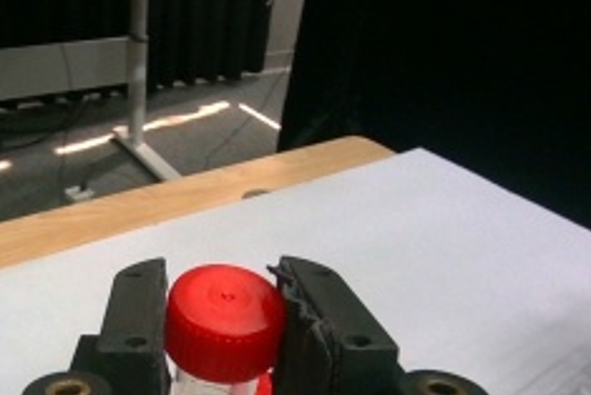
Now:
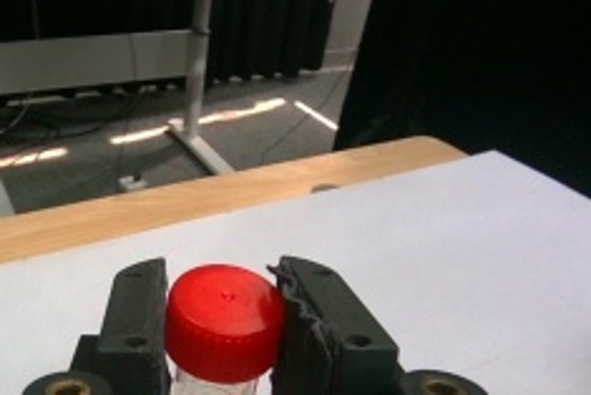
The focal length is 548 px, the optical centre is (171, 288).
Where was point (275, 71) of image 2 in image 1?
[217, 75]
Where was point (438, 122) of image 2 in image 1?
[375, 119]
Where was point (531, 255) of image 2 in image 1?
[456, 250]
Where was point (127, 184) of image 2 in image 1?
[72, 195]
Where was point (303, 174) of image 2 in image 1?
[234, 180]
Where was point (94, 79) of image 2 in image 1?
[34, 89]
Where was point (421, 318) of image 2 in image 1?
hidden
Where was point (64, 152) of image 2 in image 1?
[7, 164]
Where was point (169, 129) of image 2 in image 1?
[114, 137]
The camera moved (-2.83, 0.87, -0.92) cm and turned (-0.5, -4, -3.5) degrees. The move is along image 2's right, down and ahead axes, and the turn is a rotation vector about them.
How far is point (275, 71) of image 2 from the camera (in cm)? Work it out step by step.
In image 1: (217, 75)
Lens distortion: small
Corrected for the turn = (217, 75) rotated by (0.5, 4, 3.5) degrees = (269, 72)
Shift in x = 269 - 275 = -6 px, too small to triangulate
Depth: about 256.2 cm
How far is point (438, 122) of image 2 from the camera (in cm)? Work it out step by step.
In image 1: (375, 119)
Lens distortion: small
Corrected for the turn = (375, 119) rotated by (0.5, 4, 3.5) degrees = (431, 123)
Shift in x = 431 - 438 = -7 px, too small to triangulate
Depth: about 148.9 cm
